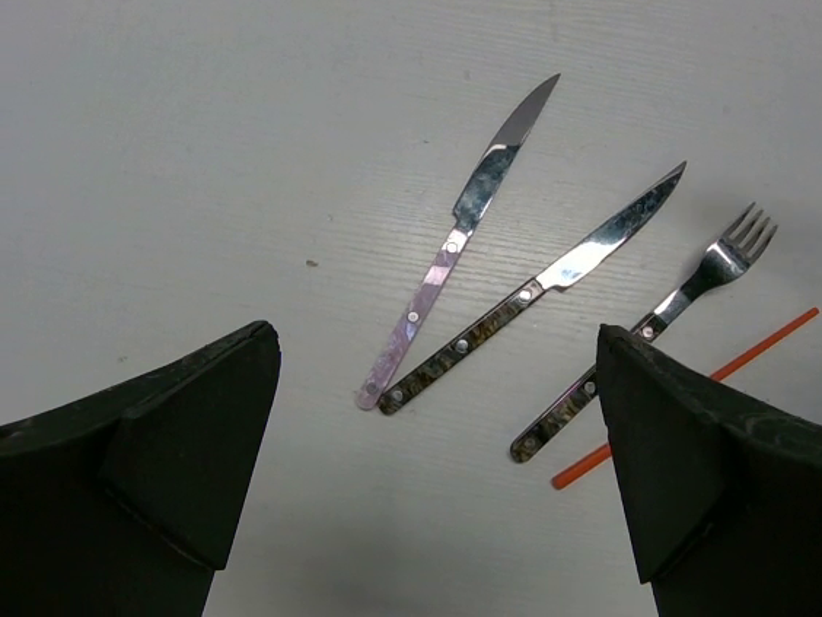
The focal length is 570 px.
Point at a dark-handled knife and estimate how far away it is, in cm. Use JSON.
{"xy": [614, 234], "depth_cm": 34.1}
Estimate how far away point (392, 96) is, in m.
0.36
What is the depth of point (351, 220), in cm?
34.2
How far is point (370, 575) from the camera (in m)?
0.31
